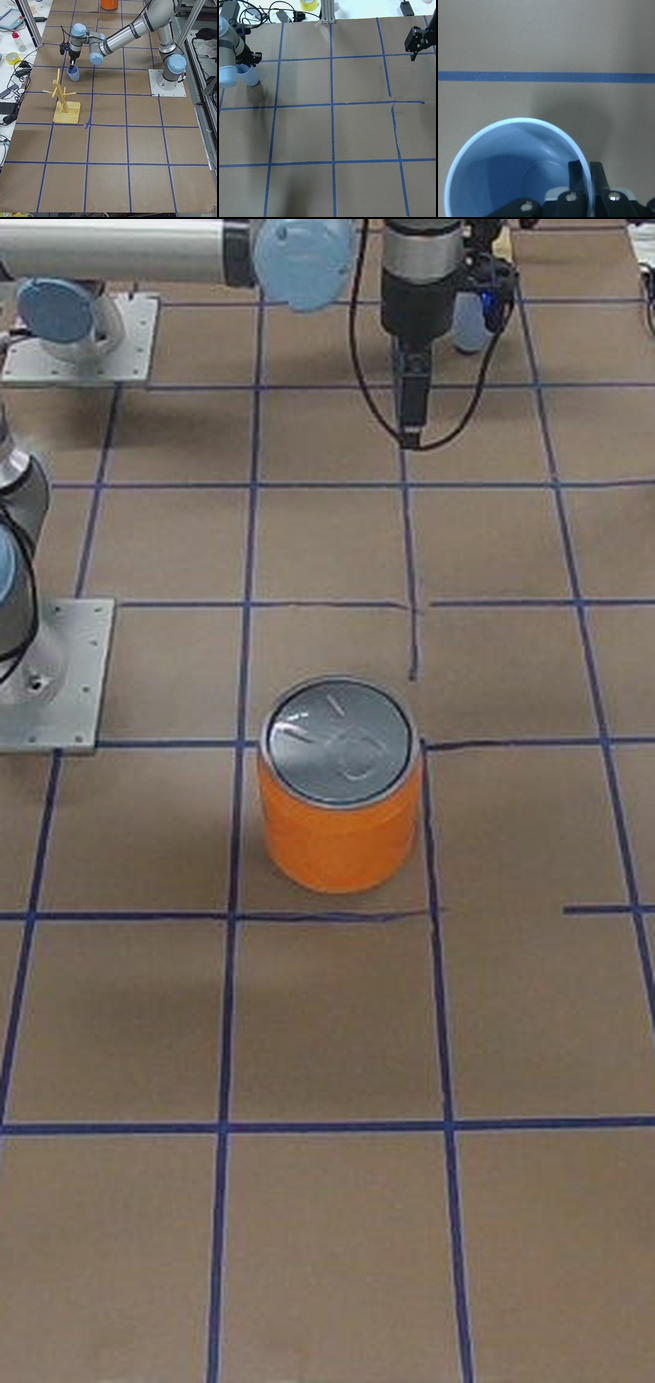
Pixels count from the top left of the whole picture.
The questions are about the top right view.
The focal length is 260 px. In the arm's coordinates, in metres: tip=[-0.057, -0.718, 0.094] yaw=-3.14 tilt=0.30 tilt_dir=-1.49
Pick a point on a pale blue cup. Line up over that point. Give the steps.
Pale blue cup: pixel (497, 173)
Spot straight below the gripper: (586, 179)
Offset right in the picture ≈ -0.064 m
Offset up in the picture ≈ 0.001 m
Picture right, in the arm's axes = (cos(yaw), sin(yaw)) = (cos(-3.14), sin(-3.14)) = (-1.000, -0.002)
Picture up, in the arm's axes = (-sin(yaw), cos(yaw)) = (0.002, -1.000)
Move = offset right × picture right + offset up × picture up = -0.064 × (-1.000, -0.002) + 0.001 × (0.002, -1.000) = (0.064, -0.001) m
Target = tip + move = (-0.057, -0.718) + (0.064, -0.001) = (0.007, -0.719) m
Length of the move = √(0.064² + (-0.001)²) = 0.064 m
Lined up before moving (within 0.02 m)? 0.064 ≥ 0.02, so no
